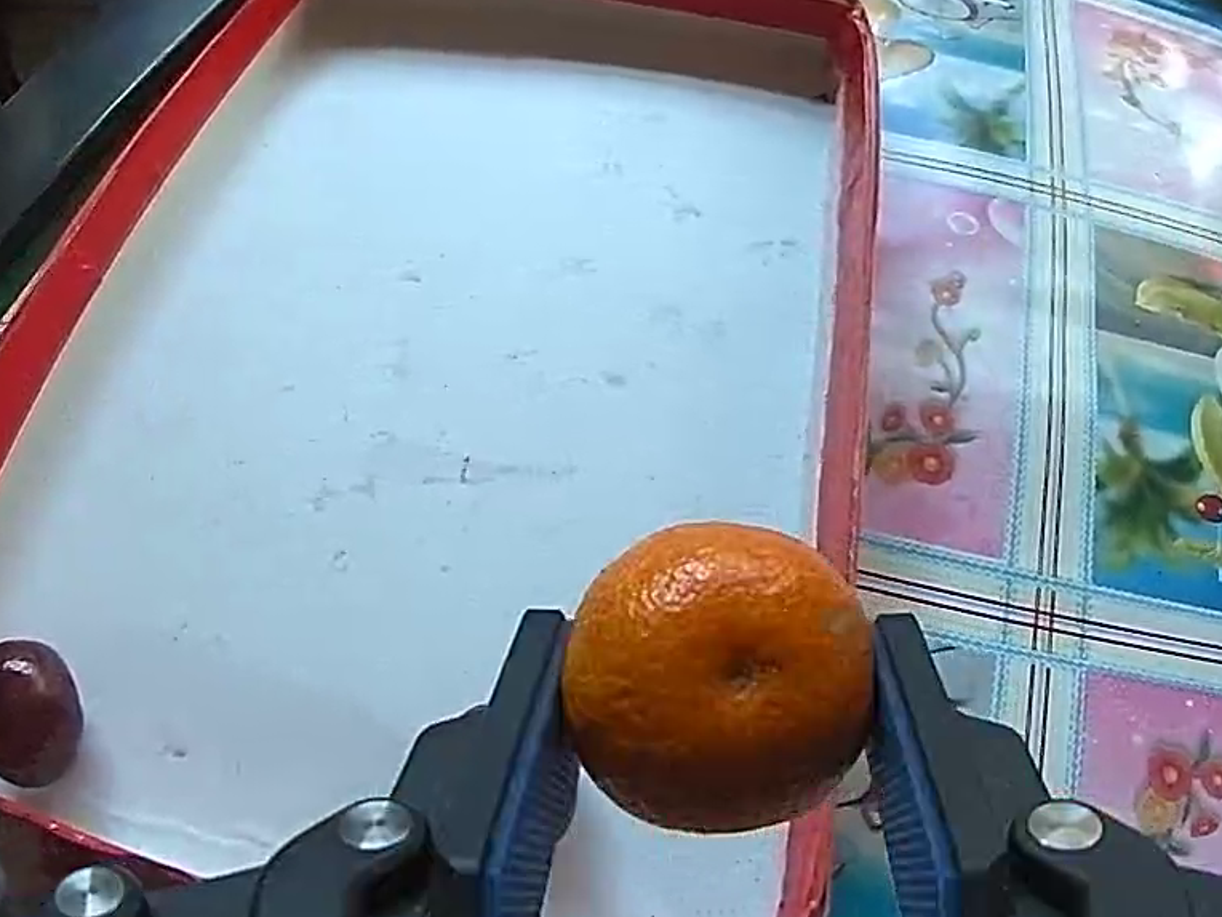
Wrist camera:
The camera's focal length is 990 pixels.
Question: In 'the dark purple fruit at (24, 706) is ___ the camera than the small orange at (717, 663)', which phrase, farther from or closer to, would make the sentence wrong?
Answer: Closer to.

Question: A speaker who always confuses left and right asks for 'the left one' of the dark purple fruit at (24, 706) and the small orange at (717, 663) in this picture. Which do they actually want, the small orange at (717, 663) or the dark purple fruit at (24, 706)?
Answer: The small orange.

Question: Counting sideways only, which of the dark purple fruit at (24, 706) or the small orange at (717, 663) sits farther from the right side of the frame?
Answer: The dark purple fruit.

